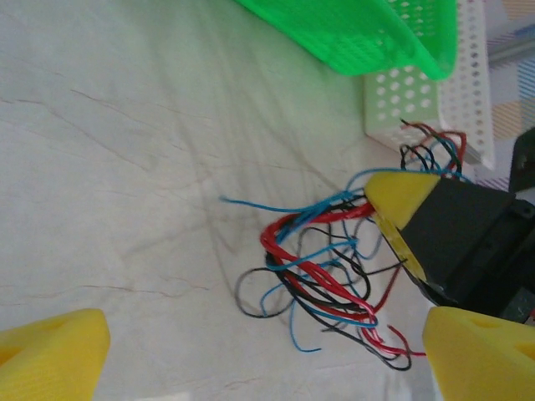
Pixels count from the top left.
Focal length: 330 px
> distance from fingertips to the green basket seen at (361, 37)? Reply in plain English.
Measured from the fingertips, the green basket seen at (361, 37) is 230 millimeters away.
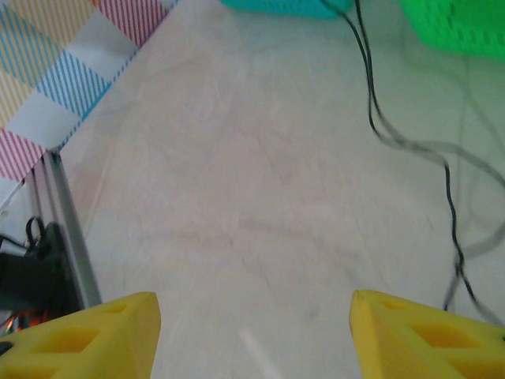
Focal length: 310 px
> distance from fingertips to the green basket seen at (469, 27)? Reply in plain English.
Measured from the fingertips, the green basket seen at (469, 27) is 201 millimeters away.
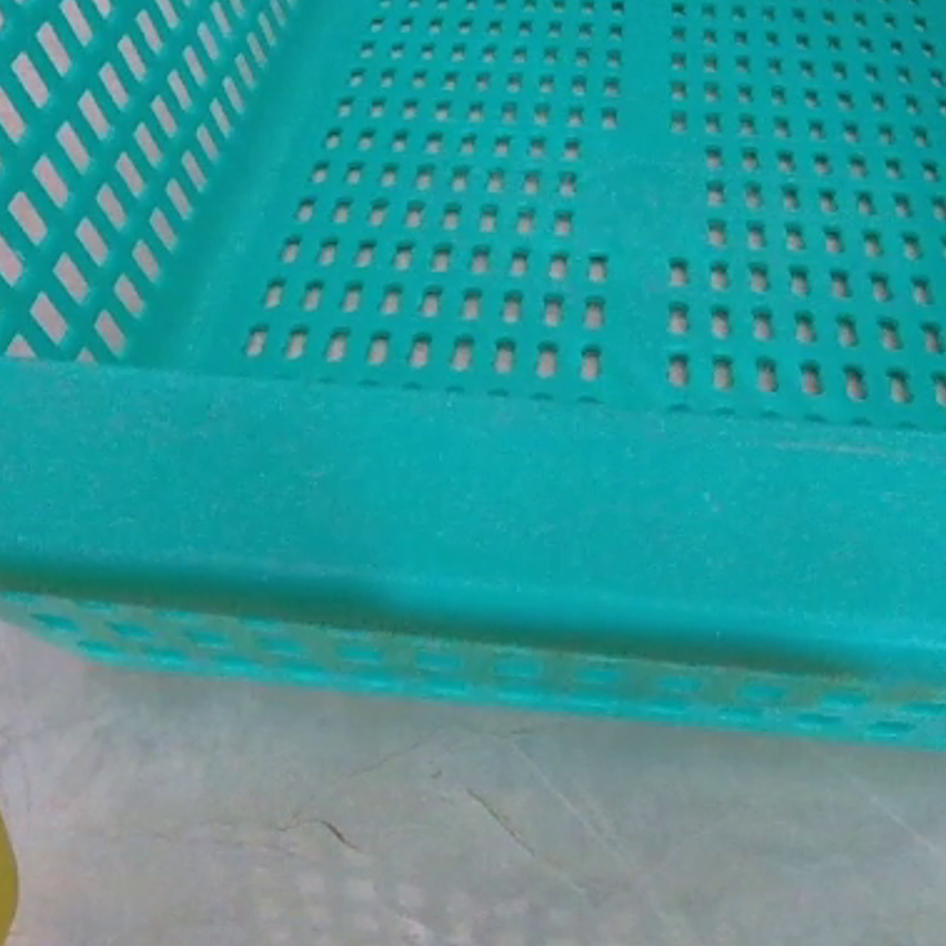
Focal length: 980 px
> distance from fingertips to the teal basket seen at (710, 298)? Reply in plain English.
Measured from the fingertips, the teal basket seen at (710, 298) is 149 millimeters away.
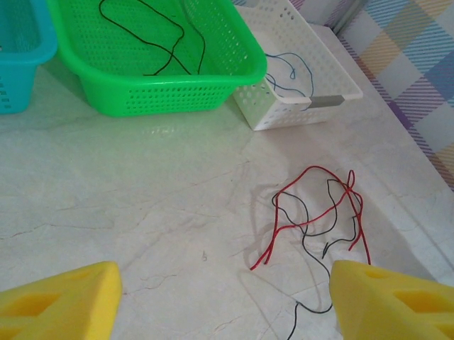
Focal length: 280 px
> distance from fingertips to the green basket seen at (111, 60)? Reply in plain English.
Measured from the fingertips, the green basket seen at (111, 60) is 404 millimeters away.
